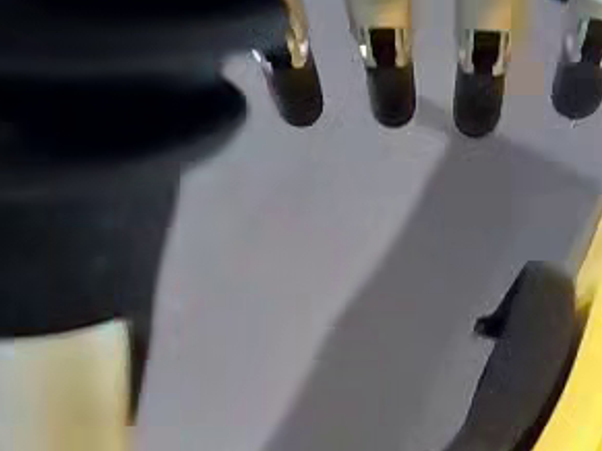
Tell me if pixel <1, 361> is beyond 10 centimeters from the camera. Yes or no? no
Measure the straight-line distance from pixel <1, 361> to pixel <85, 433>. Report lengths in centimetres. Tell me briefly. About 1.6 centimeters.
Can you measure pixel <462, 447> to pixel <149, 445>, in centimetres? Tell me briefly. 74.0 centimeters
Does pixel <85, 433> lie farther from the camera than pixel <462, 447>? Yes or no? no
